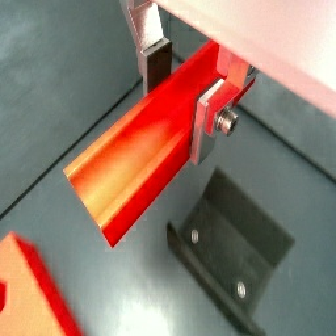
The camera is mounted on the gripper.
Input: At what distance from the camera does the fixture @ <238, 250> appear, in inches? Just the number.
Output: 10.8
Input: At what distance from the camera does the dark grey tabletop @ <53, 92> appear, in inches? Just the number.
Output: 12.9
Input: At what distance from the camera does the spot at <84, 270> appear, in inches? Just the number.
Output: 11.1
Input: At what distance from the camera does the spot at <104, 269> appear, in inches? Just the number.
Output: 11.0
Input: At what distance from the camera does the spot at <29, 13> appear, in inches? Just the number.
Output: 11.8
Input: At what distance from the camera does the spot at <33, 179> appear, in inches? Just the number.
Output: 12.8
